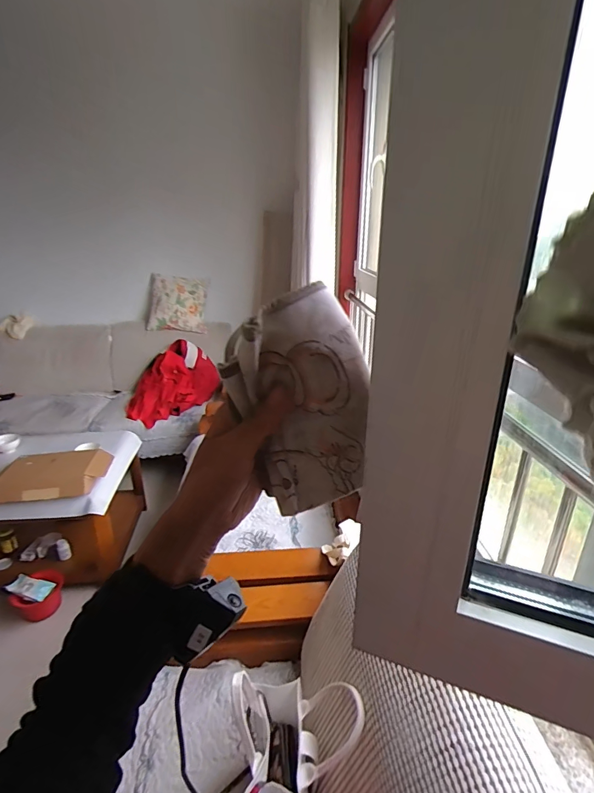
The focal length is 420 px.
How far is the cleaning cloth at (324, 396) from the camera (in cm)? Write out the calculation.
Opposite edges: (268, 304), (345, 497)
Real size ≈ 14.9 cm
Size in pixels = √((345 - 268)² + (497 - 304)²) = 208 px
Depth = focal length · real size / size in pixels = 420 · 14.9 / 208 = 30.1 cm
